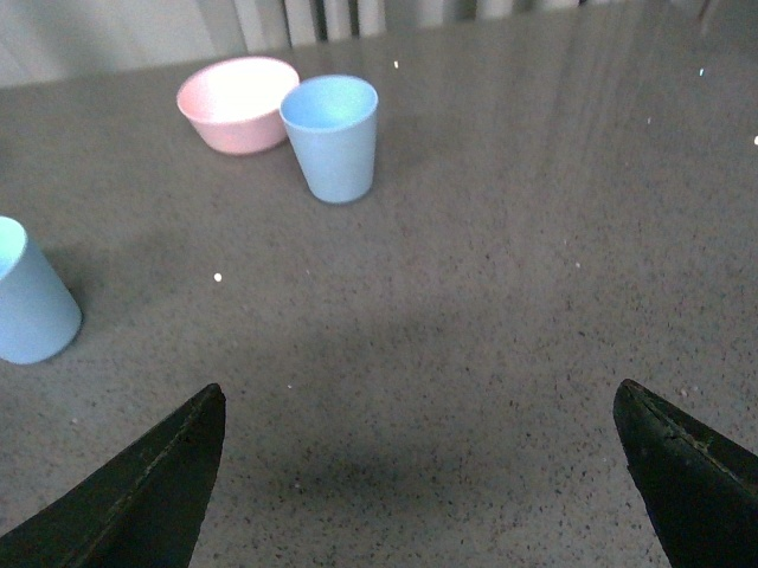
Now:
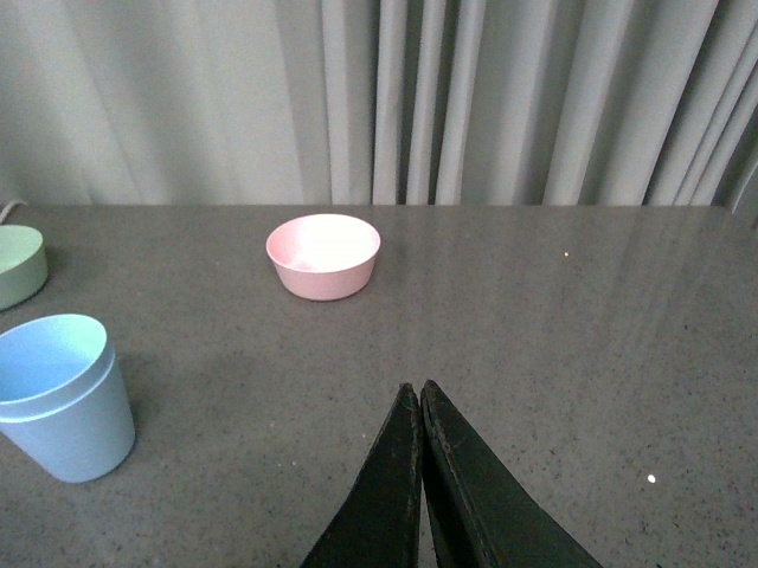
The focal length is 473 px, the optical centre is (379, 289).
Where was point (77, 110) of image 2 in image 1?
out of view
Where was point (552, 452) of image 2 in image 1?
[487, 257]
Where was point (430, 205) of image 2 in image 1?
[354, 37]
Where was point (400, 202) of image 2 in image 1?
[322, 39]
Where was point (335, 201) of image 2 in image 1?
[251, 49]
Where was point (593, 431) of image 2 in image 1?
[526, 233]
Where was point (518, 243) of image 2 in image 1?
[449, 64]
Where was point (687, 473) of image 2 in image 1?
[610, 255]
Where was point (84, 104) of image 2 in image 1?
out of view
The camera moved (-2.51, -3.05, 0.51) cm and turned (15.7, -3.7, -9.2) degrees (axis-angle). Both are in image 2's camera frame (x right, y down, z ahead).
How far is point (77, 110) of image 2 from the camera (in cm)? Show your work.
Match in image 1: out of view, so can't triangulate
Estimated depth ~ 60.2 cm
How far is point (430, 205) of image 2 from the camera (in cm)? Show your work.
Match in image 1: (354, 37)
Lens distortion: small
With the camera's turn undone = (354, 37) rotated by (-15.7, 3.7, 9.2) degrees = (412, 187)
Disparity in x = 412 - 430 = -18 px
Pixels from centre = 412 - 379 = 33 px
Depth = (focal length * move right - pixels from centre * move ahead) / disparity = (473 * (-2.51) - 33 * 0.51) / (-18) = (-1187.23 - 16.83) / (-18) = -1204.06 / (-18) = 66.9 cm
